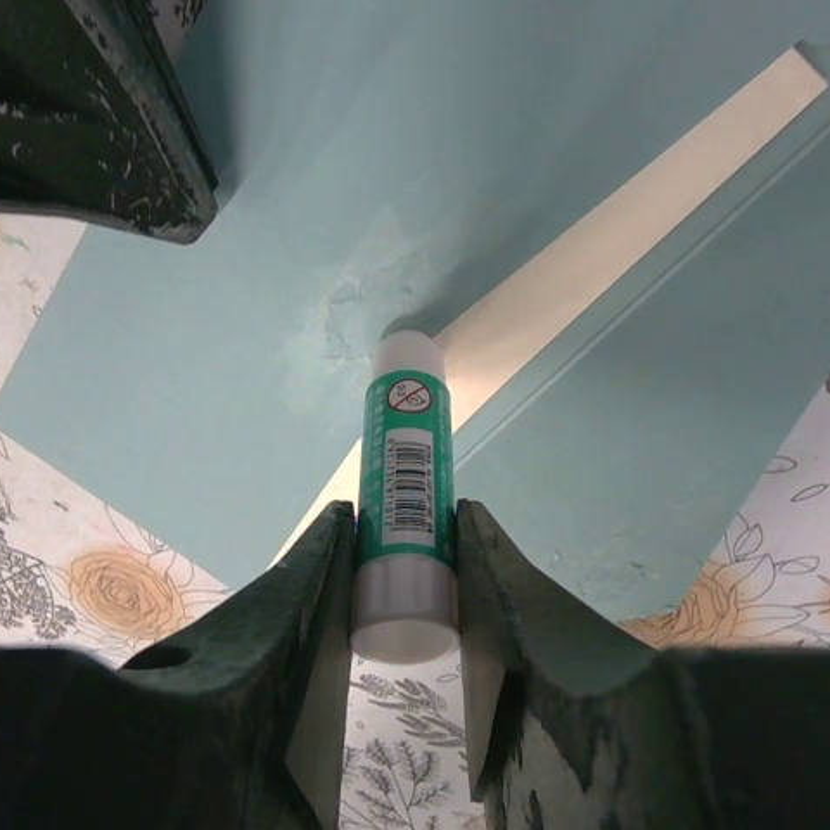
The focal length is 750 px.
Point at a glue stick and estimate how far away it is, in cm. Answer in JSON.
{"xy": [405, 618], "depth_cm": 12.4}
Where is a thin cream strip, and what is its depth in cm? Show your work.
Location: (507, 327)
Endpoints: (596, 208), (640, 256)
Apparent span = sqrt((640 - 596)**2 + (256 - 208)**2) = 65 px
True span ~ 1.4 cm
Distance = focal length * true span / apparent span = 750 * 1.4 / 65 = 16.2 cm
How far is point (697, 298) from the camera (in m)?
0.166
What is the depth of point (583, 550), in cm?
20.7
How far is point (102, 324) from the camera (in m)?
0.196
